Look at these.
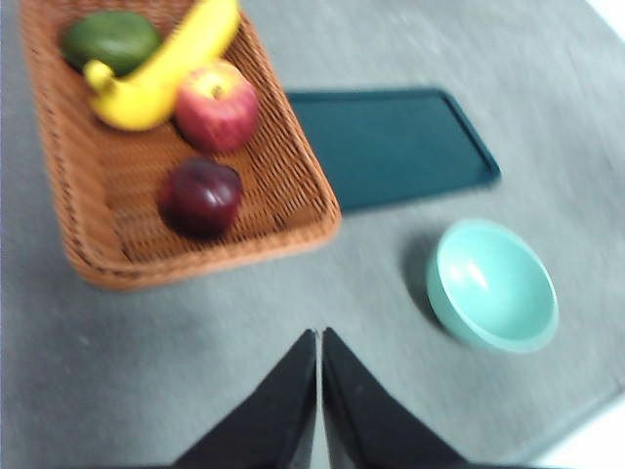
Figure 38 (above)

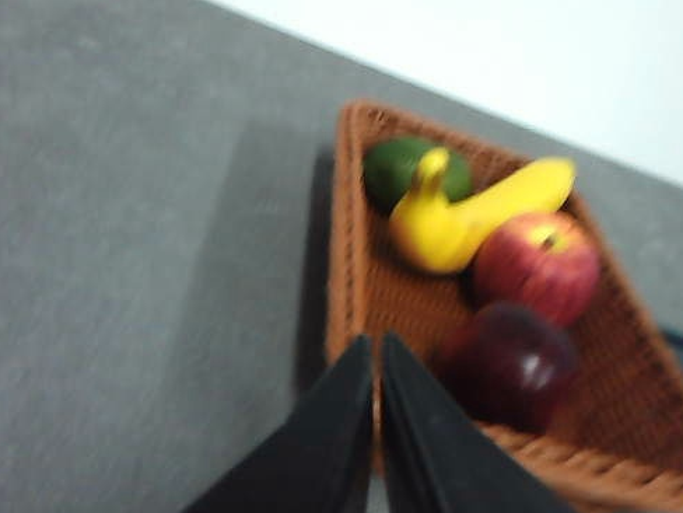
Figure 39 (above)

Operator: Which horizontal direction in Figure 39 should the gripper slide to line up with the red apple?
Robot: Right.
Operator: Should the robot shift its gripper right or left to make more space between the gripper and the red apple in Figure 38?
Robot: Right.
